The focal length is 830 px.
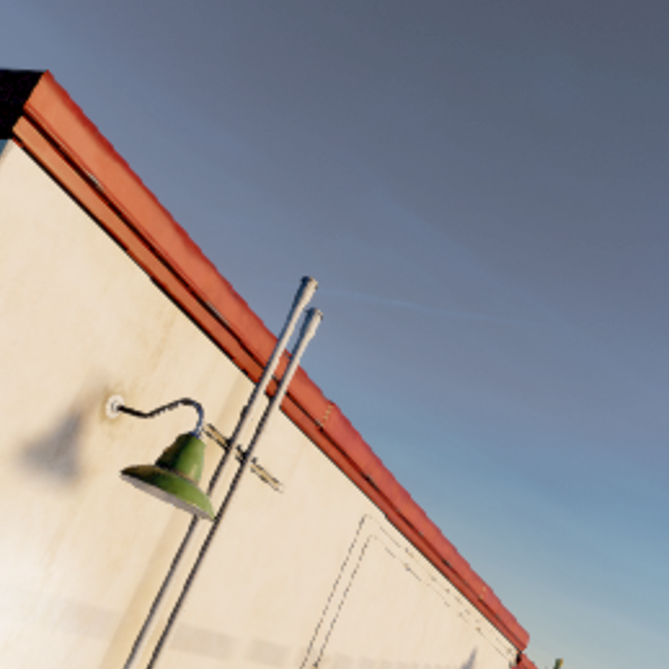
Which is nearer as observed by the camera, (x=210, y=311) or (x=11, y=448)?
(x=11, y=448)

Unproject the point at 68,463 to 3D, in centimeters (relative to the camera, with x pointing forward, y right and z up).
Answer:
(357, -121, -59)

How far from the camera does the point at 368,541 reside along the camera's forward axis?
21.5ft

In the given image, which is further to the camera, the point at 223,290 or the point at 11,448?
the point at 223,290

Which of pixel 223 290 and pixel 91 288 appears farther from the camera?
pixel 223 290

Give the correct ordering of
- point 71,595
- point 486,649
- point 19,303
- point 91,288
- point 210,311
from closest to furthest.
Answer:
point 19,303 → point 91,288 → point 71,595 → point 210,311 → point 486,649

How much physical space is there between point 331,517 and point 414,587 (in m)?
2.19

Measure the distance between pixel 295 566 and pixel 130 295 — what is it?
2692mm

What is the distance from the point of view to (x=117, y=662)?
4124 millimetres

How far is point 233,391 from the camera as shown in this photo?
15.0ft

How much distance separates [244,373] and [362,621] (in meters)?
3.19

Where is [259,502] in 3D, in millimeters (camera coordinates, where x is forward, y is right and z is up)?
(5049, -487, -1055)

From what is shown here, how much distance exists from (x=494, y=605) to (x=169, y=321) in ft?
24.0

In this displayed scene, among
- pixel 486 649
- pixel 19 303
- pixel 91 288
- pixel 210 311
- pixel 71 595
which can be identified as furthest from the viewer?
pixel 486 649

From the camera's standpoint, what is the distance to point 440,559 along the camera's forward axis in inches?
316

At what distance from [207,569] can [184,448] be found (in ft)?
5.12

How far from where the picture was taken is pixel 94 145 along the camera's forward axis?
327 cm

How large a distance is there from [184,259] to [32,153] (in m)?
0.99

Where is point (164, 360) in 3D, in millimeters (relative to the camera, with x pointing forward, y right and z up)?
(4009, -860, -139)

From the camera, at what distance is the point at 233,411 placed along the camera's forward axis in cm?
462

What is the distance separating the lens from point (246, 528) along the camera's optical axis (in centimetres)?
498

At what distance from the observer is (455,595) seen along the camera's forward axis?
8.87 m

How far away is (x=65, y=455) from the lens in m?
3.54
